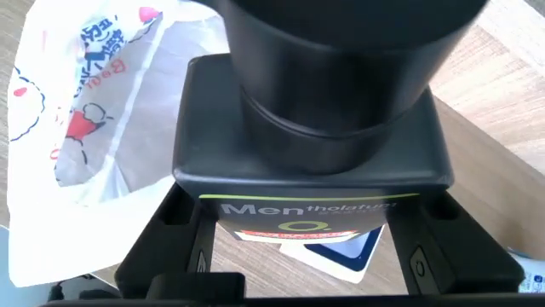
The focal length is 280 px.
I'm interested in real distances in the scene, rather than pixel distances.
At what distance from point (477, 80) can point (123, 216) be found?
17.62 inches

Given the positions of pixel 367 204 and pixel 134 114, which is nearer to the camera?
pixel 367 204

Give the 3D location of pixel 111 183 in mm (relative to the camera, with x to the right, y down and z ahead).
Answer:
(-182, 35, 314)

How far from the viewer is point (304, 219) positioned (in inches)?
3.79

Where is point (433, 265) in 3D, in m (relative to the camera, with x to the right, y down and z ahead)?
(0.046, 0.031, 0.075)

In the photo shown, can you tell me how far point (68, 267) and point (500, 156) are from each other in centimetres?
64.5

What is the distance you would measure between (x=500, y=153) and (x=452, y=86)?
20.5 centimetres

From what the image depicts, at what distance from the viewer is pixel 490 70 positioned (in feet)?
1.080

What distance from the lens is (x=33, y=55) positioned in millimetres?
254

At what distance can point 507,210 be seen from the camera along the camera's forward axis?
0.481m

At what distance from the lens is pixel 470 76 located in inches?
13.83

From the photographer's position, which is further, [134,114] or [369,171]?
[134,114]

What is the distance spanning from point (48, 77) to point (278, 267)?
1.118 feet

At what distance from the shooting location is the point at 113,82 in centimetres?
33.2

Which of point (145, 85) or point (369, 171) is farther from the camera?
point (145, 85)

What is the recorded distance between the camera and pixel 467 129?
458 millimetres

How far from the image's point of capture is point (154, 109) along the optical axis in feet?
1.101

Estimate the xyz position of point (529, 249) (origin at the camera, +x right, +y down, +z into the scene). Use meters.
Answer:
(0.469, 0.173, 0.481)

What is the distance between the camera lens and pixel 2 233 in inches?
11.65

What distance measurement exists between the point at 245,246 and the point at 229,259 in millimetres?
26

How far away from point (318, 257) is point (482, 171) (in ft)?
1.174
